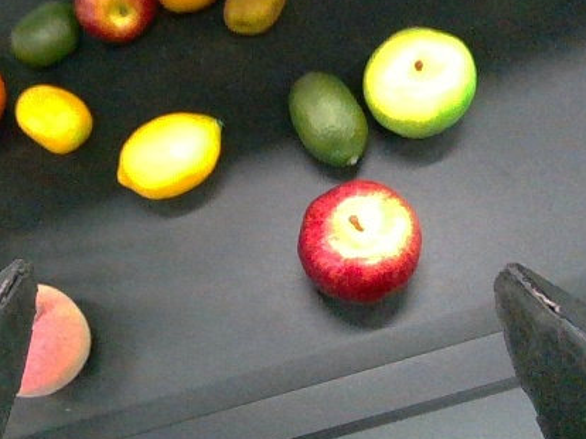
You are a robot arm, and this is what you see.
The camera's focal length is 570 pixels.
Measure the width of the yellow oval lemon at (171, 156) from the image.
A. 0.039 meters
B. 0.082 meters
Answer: B. 0.082 meters
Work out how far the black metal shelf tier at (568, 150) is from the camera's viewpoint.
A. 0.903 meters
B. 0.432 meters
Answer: B. 0.432 meters
